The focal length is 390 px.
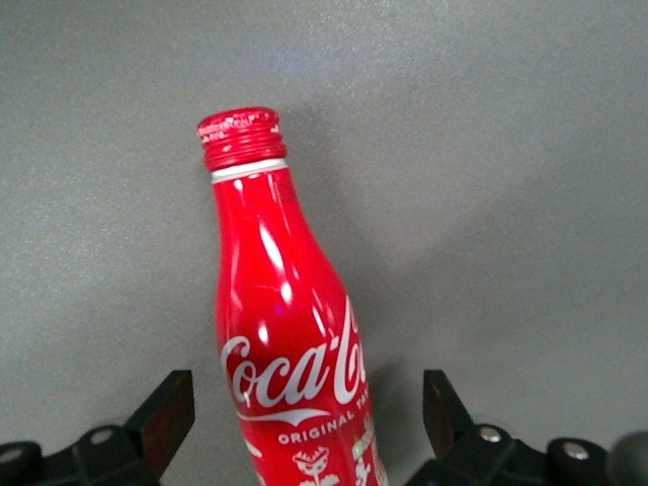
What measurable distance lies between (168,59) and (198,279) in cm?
9.1

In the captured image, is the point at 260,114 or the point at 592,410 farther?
the point at 592,410

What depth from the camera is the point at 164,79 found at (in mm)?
155

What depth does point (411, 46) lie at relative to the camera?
160 mm

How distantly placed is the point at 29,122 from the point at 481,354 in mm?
218

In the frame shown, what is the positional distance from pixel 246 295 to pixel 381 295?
7.3cm

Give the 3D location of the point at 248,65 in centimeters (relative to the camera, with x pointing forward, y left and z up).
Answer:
(15.7, 3.2, 7.2)

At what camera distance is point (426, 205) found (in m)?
0.171

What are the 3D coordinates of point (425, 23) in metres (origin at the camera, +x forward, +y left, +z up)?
(0.159, -0.040, 0.090)

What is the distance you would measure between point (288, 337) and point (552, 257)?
13.2 cm

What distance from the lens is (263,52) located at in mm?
156

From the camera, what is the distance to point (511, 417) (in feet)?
0.627

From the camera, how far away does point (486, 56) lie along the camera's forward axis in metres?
0.163

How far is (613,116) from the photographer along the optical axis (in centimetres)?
17.0

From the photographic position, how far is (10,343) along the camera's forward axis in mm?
166

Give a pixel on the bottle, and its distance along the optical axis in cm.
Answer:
(294, 365), 12.2 cm

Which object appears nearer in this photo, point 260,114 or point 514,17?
point 260,114
